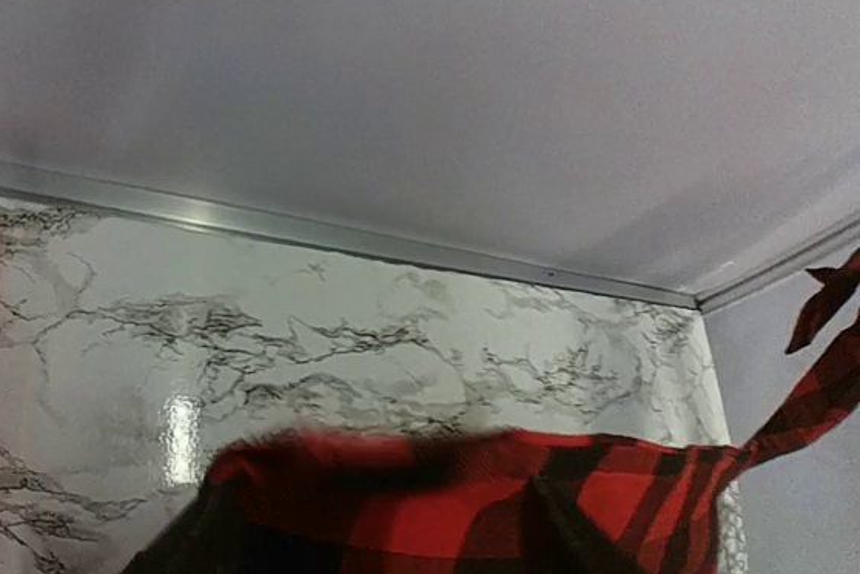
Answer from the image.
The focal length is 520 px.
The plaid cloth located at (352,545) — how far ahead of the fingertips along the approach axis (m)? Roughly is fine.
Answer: 0.13 m or so.
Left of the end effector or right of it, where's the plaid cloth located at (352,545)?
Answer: Should be left.
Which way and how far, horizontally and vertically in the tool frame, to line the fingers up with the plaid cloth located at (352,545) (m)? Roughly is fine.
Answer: The gripper should go 0.02 m to the left and 0.22 m down.
